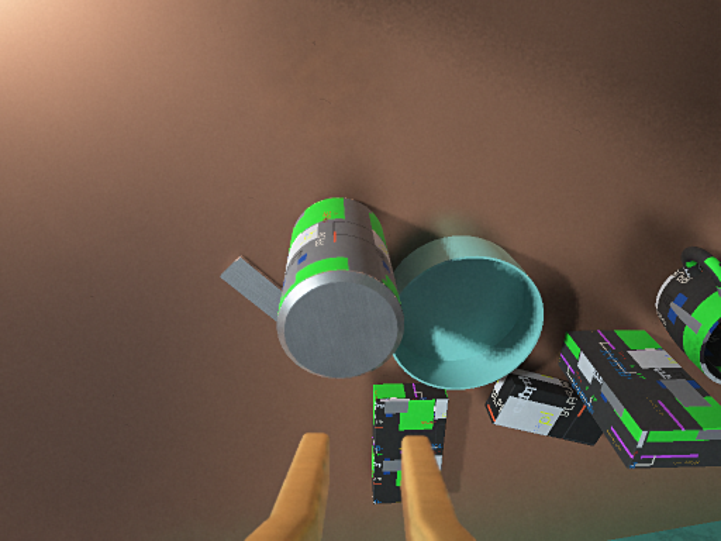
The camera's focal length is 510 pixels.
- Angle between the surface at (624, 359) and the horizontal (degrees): 90
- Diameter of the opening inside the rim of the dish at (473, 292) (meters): 0.109
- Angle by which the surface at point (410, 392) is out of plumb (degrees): 0
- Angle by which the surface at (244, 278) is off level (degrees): 0
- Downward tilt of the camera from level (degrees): 63
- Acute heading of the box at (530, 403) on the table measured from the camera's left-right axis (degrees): 18
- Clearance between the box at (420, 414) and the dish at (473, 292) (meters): 0.023
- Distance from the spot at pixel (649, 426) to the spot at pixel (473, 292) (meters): 0.143
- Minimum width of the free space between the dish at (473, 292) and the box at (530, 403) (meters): 0.025
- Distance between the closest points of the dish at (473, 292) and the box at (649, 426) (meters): 0.044
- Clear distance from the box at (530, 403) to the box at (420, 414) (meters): 0.039
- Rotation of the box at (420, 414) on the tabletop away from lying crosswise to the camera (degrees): 90
